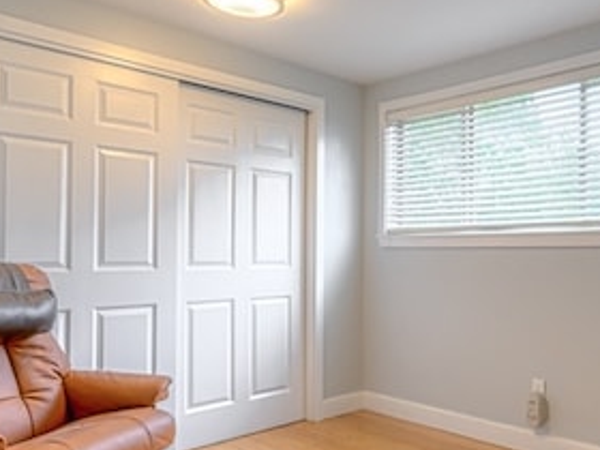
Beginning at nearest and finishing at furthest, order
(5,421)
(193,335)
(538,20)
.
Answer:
(5,421) < (538,20) < (193,335)

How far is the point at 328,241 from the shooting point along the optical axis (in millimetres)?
3963

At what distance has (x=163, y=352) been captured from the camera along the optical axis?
128 inches

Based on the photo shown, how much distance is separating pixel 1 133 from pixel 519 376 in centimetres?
278

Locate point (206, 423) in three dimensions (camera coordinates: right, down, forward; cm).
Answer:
(-51, 116, 341)

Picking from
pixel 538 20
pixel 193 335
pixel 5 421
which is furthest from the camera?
pixel 193 335

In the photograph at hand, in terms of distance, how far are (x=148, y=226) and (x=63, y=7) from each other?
41.7 inches

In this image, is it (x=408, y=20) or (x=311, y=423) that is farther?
(x=311, y=423)

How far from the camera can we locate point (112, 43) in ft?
10.5

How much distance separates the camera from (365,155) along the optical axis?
4.17 m

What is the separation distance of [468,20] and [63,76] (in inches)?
77.4

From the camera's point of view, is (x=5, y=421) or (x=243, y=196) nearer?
(x=5, y=421)

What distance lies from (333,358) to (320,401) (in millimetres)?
305

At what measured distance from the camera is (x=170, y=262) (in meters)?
3.31

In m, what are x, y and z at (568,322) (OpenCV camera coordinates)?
(1.42, 0.51, 2.79)

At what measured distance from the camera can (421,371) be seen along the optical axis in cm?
363

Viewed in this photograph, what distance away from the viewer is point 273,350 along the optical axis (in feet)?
12.3

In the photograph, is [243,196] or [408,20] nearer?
[408,20]

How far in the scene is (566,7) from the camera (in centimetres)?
270

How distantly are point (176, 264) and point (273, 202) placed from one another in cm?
77

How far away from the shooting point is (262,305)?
12.3ft

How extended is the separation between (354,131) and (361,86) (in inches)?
13.0

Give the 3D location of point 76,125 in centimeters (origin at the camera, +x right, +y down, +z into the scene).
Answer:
(-101, -44, 310)
